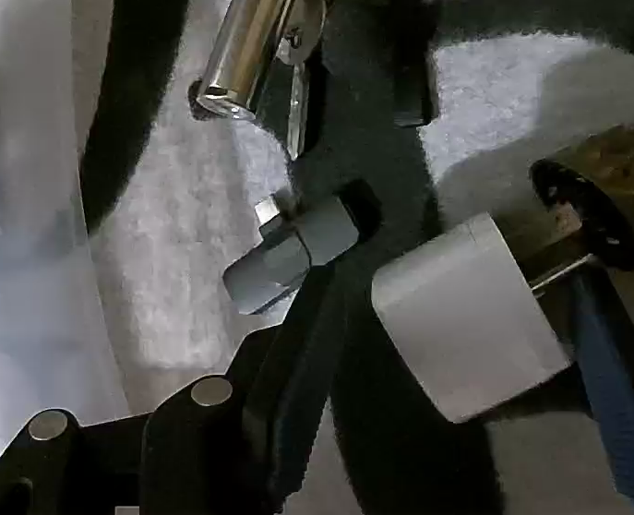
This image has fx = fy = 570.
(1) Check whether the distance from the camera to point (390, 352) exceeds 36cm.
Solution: No
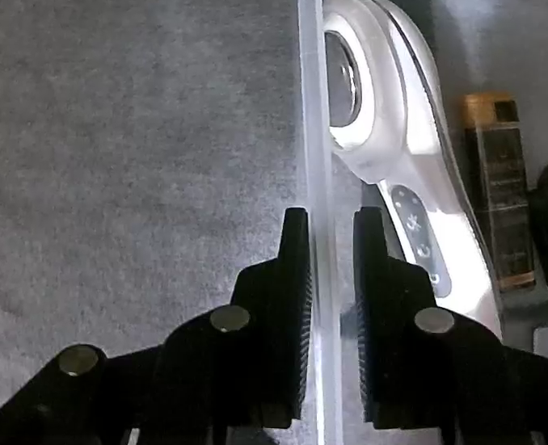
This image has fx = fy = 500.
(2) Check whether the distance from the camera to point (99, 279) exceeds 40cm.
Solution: No
